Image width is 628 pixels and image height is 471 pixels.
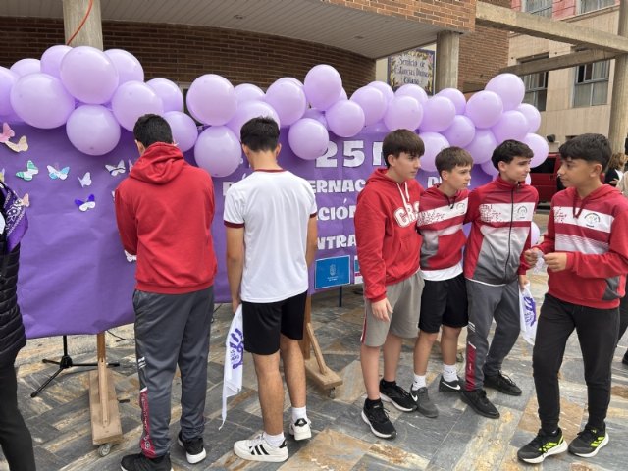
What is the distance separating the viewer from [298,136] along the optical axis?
3.19 m

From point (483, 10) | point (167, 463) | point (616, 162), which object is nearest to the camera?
point (167, 463)

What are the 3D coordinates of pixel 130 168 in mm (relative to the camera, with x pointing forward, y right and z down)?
(2834, -1111, -406)

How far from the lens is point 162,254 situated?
2223 millimetres

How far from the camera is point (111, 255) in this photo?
287cm

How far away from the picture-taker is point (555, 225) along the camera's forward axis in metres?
2.51

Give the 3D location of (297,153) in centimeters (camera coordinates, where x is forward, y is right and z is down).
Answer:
(327, -11, -57)

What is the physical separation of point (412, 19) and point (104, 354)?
6838mm

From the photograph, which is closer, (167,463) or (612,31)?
(167,463)

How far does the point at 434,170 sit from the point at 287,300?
2.17 m

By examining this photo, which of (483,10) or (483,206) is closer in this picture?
(483,206)

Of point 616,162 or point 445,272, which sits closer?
point 445,272

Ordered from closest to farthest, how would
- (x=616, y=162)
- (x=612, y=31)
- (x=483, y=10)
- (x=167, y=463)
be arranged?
(x=167, y=463), (x=616, y=162), (x=483, y=10), (x=612, y=31)

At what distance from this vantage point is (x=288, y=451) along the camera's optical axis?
2.61m

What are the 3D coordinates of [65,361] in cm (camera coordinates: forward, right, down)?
(355, -188, 96)

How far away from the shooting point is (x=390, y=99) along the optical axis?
3732 mm

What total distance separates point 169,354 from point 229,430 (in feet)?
2.60

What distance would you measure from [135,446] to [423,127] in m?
3.06

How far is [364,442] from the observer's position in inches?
107

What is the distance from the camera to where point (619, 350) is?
13.2 ft

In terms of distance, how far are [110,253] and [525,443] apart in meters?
2.69

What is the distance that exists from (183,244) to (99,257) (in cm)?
88

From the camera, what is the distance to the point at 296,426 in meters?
2.63
